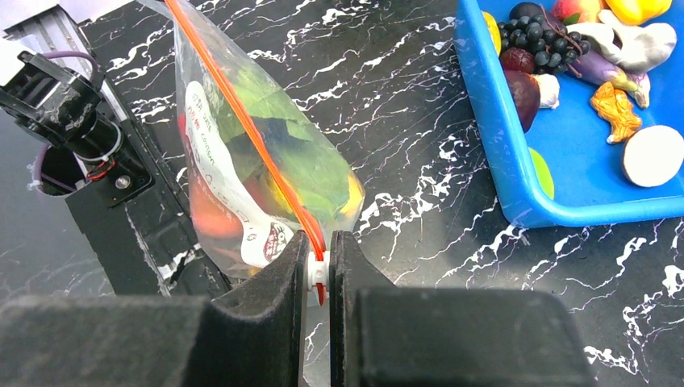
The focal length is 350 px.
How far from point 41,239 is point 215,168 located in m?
0.417

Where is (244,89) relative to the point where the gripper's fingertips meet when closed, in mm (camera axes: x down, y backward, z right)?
(-69, -18, -39)

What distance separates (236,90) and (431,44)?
481 millimetres

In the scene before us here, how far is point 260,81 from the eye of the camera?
18.3 centimetres

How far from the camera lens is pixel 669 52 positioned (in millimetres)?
453

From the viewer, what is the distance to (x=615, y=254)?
1.389 feet

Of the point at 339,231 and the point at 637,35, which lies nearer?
the point at 339,231

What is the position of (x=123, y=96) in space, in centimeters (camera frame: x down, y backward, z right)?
(-15.6, -53.8, -33.9)

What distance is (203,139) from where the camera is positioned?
0.203 metres

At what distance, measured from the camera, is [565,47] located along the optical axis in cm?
46.3

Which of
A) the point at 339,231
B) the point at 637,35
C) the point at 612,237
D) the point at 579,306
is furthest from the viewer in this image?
the point at 637,35

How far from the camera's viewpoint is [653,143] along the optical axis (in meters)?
0.428

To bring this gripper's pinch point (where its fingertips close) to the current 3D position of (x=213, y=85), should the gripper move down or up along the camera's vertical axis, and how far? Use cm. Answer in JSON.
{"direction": "up", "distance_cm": 7.8}

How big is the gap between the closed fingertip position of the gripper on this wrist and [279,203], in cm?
4.0

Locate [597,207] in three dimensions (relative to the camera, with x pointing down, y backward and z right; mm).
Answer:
(10, -317, 233)

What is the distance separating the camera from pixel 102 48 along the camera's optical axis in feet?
1.893

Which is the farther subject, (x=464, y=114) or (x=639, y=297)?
(x=464, y=114)

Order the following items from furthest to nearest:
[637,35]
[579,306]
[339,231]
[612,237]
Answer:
[637,35] > [612,237] > [579,306] > [339,231]

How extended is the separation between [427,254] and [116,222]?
1.331ft

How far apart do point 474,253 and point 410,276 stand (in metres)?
0.086

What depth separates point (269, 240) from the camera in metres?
0.186

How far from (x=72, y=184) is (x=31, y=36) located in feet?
1.036

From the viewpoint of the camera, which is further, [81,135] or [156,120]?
[156,120]

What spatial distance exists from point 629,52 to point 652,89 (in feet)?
0.213

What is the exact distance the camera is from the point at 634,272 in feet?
1.359

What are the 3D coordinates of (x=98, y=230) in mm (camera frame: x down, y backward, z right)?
(43, -455, -321)

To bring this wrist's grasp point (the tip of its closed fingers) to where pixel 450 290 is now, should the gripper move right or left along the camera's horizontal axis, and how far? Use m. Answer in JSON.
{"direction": "right", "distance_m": 0.019}
